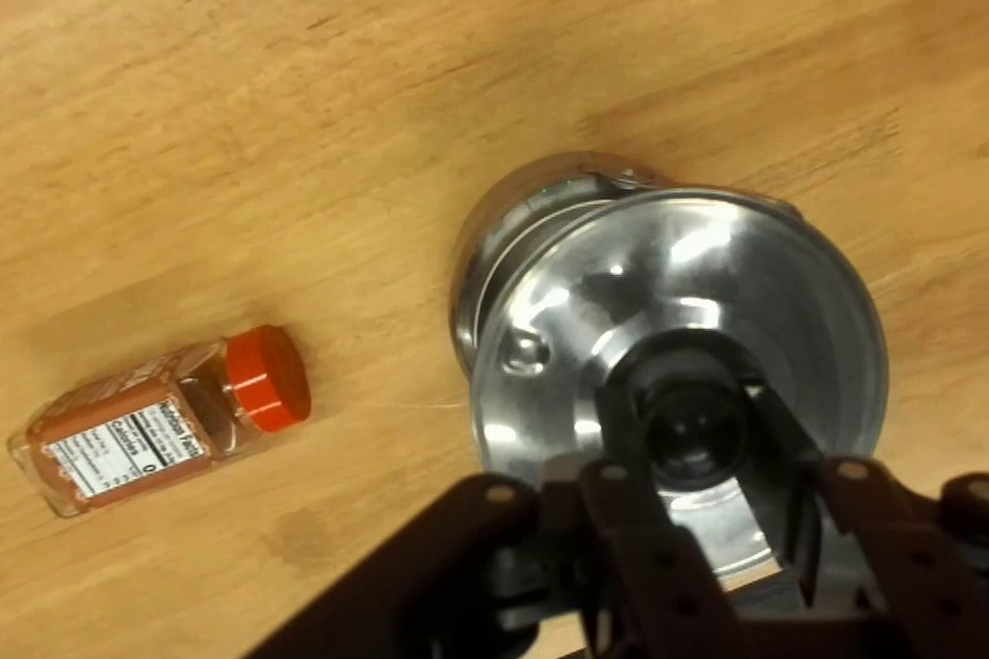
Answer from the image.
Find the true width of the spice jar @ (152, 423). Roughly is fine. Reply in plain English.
Around 5 centimetres across.
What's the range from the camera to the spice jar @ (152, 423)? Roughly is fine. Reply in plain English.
30 centimetres or so.
